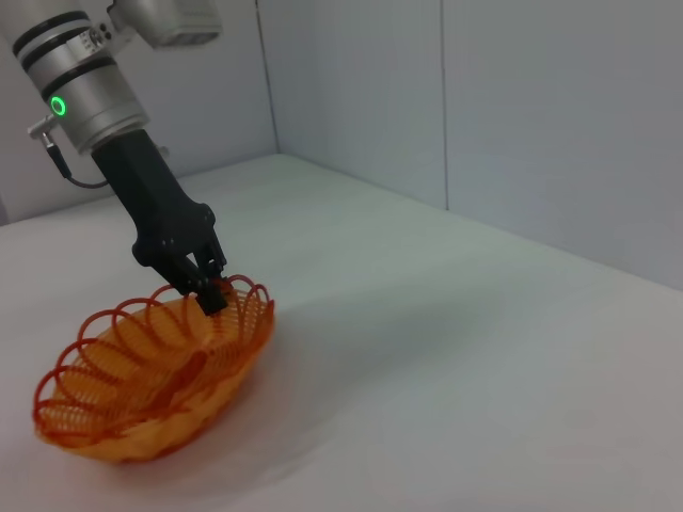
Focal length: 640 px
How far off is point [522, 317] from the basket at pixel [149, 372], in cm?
They're about 28.1 centimeters apart.
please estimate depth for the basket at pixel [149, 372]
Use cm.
46.3 centimeters from the camera.
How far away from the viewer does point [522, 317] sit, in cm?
About 50.2 centimeters from the camera.
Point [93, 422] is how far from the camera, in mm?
Depth: 408 millimeters.
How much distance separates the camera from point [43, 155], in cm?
Maybe 84.4 centimeters.
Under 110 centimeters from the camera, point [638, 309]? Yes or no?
Yes
